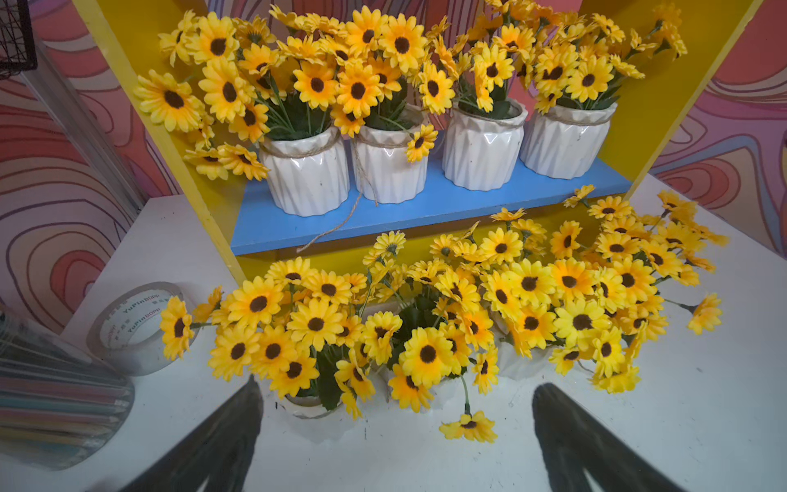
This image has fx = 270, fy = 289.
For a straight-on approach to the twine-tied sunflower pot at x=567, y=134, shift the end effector 20 cm right and 5 cm up.
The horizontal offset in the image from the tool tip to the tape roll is 35 cm left.
